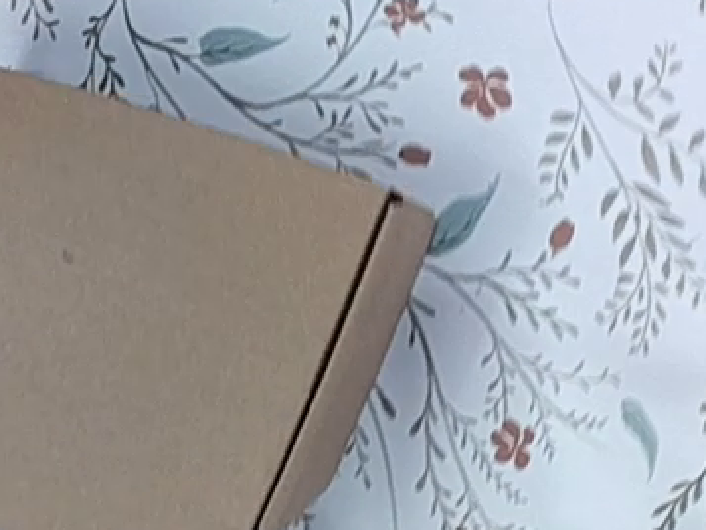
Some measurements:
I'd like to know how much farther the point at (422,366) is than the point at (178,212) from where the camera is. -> 1.4 in
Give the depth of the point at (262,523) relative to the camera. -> 6.2 in
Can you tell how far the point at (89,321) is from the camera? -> 6.7 in
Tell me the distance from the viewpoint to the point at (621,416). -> 7.3 in
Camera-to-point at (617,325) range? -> 7.3 in
